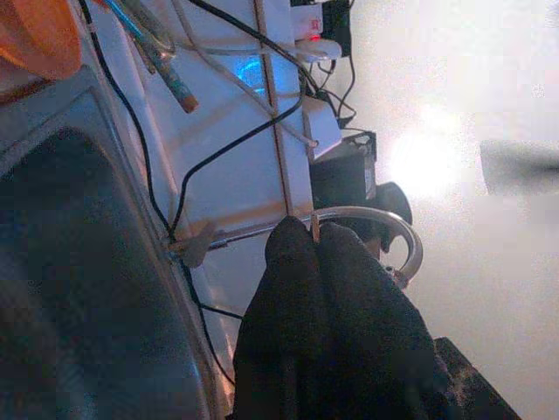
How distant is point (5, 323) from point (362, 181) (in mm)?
564

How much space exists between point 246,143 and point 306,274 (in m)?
0.446

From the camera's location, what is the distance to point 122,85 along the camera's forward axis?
413 millimetres

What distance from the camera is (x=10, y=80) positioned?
0.178 metres

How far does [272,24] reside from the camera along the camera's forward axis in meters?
0.418

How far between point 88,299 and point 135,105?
0.253 meters

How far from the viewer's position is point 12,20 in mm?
186

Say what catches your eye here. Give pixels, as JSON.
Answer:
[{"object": "curved chrome tap", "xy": [370, 212]}]

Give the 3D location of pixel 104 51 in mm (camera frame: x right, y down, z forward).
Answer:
(-197, -176, 388)

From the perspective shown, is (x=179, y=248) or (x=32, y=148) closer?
(x=32, y=148)

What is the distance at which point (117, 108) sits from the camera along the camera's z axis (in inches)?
14.96

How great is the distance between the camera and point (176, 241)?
1.634 ft

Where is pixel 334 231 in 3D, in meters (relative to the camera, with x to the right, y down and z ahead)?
(0.013, 0.005, 0.087)

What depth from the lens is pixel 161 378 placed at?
523mm

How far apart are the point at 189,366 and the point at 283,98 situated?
415 mm

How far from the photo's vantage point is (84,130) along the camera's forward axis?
0.971 ft

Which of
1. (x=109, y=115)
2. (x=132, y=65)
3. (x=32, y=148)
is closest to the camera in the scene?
(x=32, y=148)
